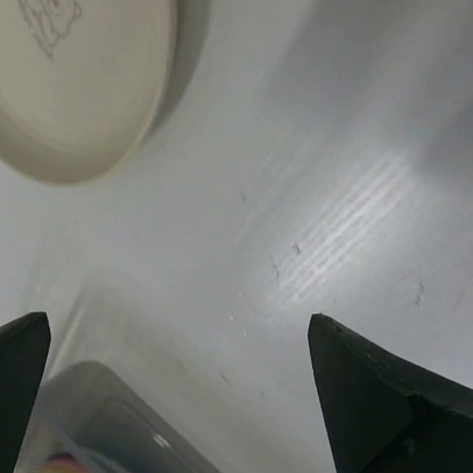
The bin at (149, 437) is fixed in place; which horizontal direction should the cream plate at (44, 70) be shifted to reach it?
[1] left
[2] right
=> [2]
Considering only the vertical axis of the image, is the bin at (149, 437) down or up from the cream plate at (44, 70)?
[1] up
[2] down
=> [2]
